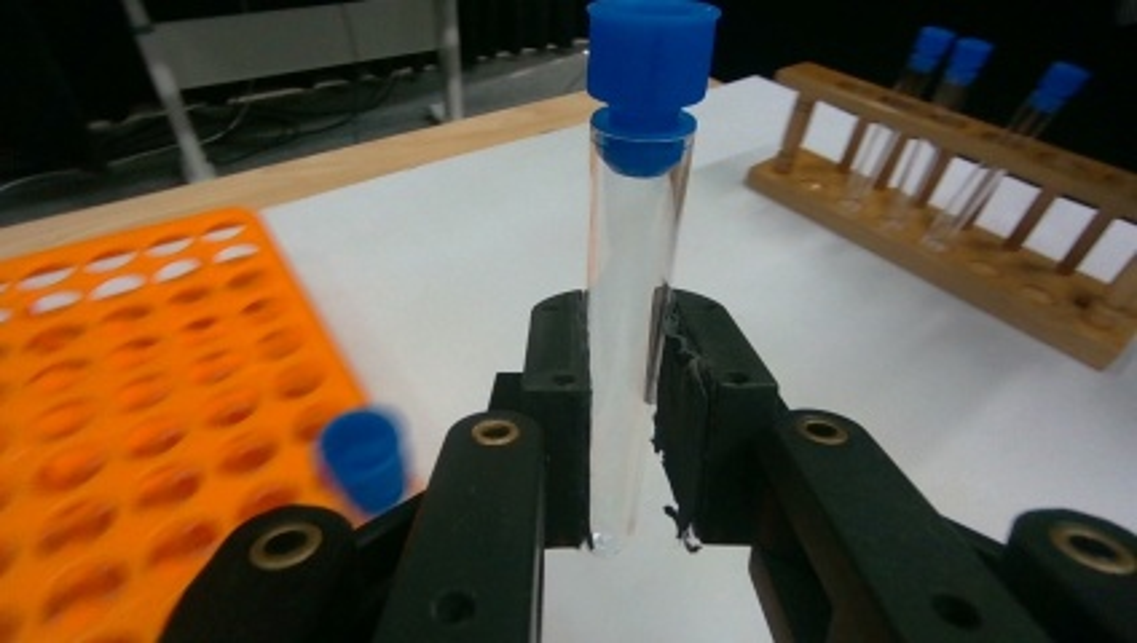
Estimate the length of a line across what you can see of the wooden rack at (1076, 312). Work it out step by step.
Real size ≈ 9.2 cm
Edge pixels: (930, 280), (984, 124)
Apparent size = √((984 - 930)² + (280 - 124)²) = 165 px
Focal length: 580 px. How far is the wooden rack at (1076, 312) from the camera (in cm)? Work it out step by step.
Distance = focal length · real size / apparent size = 580 · 9.2 / 165 = 32.3 cm
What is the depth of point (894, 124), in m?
0.340
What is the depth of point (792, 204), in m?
0.413
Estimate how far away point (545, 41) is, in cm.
241.9
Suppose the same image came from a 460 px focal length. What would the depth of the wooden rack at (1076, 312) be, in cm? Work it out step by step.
Distance = focal length · real size / apparent size = 460 · 9.2 / 165 = 25.6 cm
